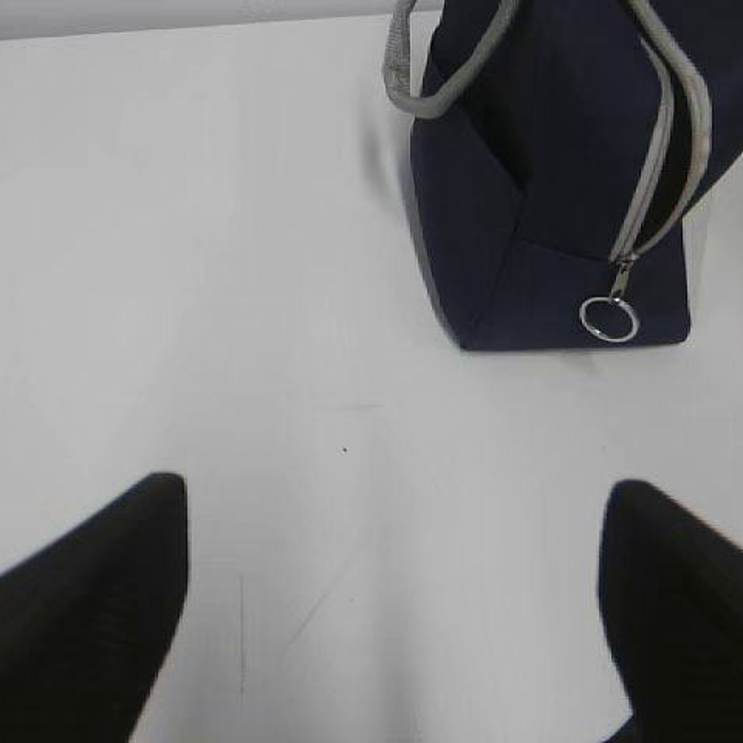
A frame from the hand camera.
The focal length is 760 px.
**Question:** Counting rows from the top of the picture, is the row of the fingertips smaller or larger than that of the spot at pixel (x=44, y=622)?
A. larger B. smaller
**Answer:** B. smaller

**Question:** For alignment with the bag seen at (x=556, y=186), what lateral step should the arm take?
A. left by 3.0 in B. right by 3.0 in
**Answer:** B. right by 3.0 in

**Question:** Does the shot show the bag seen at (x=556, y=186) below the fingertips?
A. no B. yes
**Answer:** A. no

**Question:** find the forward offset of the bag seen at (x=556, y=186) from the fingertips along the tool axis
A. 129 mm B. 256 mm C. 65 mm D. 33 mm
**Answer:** B. 256 mm

